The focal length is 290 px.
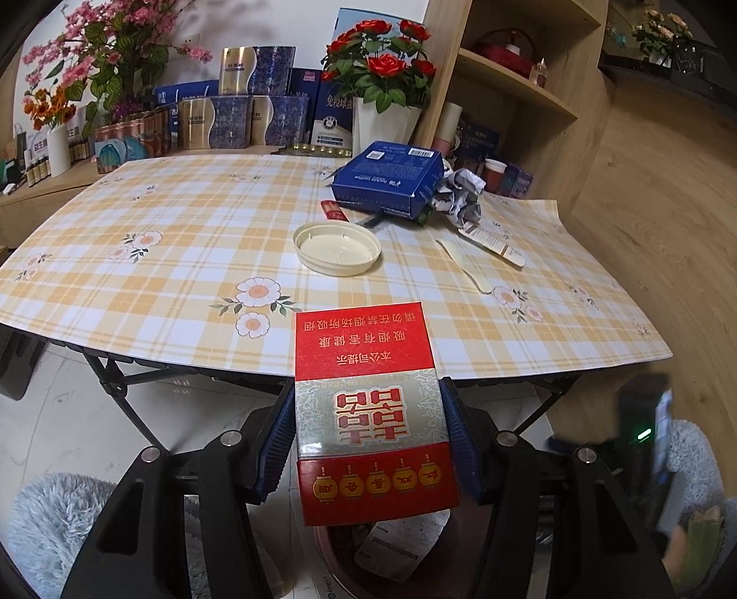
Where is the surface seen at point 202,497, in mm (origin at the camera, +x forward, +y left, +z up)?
(48, 39, -46)

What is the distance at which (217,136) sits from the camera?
667 millimetres

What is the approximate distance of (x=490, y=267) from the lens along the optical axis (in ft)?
1.191

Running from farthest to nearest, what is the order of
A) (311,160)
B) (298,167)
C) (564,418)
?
(564,418) → (311,160) → (298,167)

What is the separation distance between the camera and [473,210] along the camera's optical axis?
1.478 ft

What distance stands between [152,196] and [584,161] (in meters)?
1.072

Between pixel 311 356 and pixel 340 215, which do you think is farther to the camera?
pixel 340 215

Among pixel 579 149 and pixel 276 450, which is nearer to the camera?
pixel 276 450

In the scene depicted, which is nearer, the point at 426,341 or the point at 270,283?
the point at 426,341

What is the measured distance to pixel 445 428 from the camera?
96mm

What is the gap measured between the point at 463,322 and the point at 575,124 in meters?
0.793

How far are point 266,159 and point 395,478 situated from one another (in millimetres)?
619

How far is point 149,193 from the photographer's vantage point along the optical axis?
13.71 inches

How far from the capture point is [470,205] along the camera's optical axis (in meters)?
0.436

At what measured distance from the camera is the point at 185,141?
2.166 ft

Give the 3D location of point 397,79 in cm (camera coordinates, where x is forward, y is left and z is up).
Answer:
(50.4, -6.3, 48.4)

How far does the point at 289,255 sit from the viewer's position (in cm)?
28.4

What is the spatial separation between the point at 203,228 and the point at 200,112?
0.632 meters

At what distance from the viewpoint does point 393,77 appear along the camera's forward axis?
19.56 inches

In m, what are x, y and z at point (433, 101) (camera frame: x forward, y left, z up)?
(0.559, -0.153, 0.470)

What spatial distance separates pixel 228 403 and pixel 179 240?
1.651 feet

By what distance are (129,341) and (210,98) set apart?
78.7cm

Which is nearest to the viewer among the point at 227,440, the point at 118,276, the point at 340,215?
the point at 227,440
